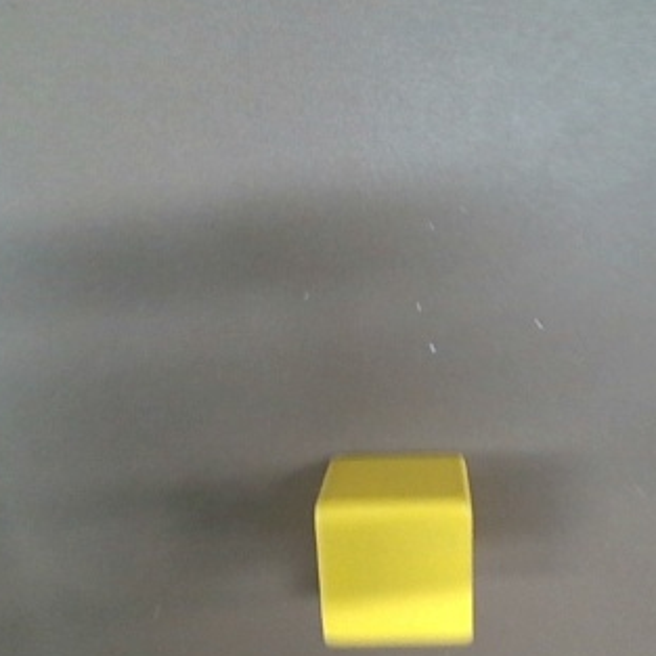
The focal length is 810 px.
Q1. The yellow block length (cm)?
A1. Estimated 6.9 centimeters.

Q2. How much jaw opening does the yellow block require (cm)?
A2. I'd say 4.8 centimeters.

